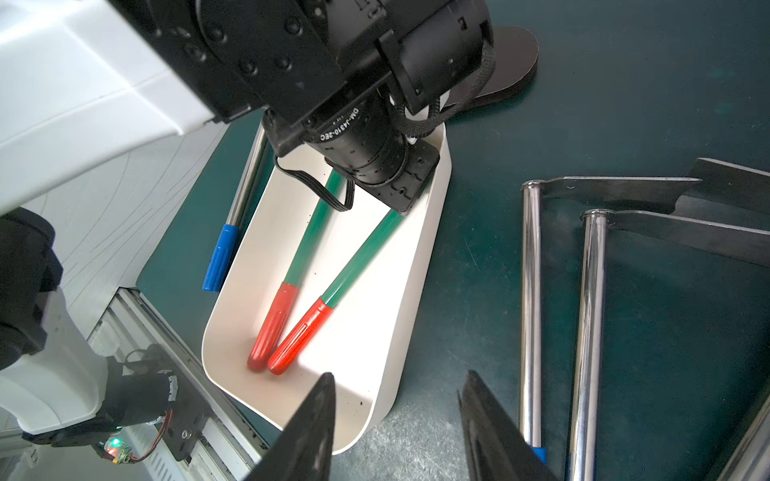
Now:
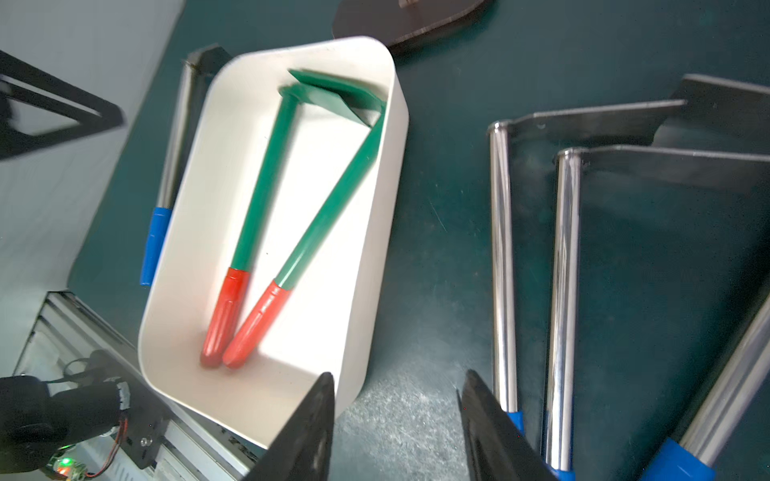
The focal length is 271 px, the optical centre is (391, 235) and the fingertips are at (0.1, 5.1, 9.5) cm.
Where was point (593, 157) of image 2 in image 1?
[618, 218]
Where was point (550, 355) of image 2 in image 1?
[574, 397]
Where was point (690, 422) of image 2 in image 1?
out of view
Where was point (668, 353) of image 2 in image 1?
[692, 409]
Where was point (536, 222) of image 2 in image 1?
[563, 271]
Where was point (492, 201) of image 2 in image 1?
[523, 248]
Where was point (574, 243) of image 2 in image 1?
[599, 293]
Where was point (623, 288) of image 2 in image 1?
[647, 340]
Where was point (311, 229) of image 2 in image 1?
[358, 255]
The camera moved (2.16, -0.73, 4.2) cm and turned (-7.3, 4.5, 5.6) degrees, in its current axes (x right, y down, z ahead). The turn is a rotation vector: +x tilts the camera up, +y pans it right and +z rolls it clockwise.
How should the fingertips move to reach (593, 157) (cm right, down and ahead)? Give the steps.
Same point in image 1: (618, 218)
Lens distortion: small
Corrected for the turn = (618, 218) rotated by (7.3, -4.5, -5.6) degrees = (584, 165)
Disparity in x = 584 - 593 = -9 px, too small to triangulate
Depth by eye ~ 23.7 cm
Right of the camera ~ 17.6 cm
Down from the camera ~ -6.3 cm
From the fingertips = (right, down, depth) - fingertips = (17.6, -6.3, 23.7) - (0.1, 5.1, 9.5) = (17.5, -11.4, 14.2) cm
Between the fingers? no
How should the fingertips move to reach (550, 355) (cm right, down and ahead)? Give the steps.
Same point in image 1: (574, 397)
Lens distortion: small, but non-square pixels can throw off triangulation
Depth by eye ~ 22.5 cm
Right of the camera ~ 13.2 cm
Down from the camera ~ 9.4 cm
From the fingertips = (right, down, depth) - fingertips = (13.2, 9.4, 22.5) - (0.1, 5.1, 9.5) = (13.1, 4.3, 13.0) cm
Between the fingers? no
